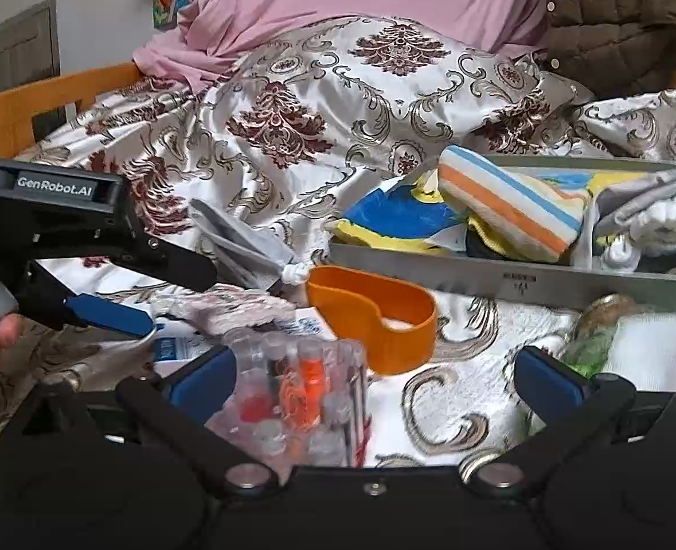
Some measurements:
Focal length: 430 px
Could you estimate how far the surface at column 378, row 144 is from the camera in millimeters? 586 mm
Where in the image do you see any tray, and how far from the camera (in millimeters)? column 553, row 280, 249 mm
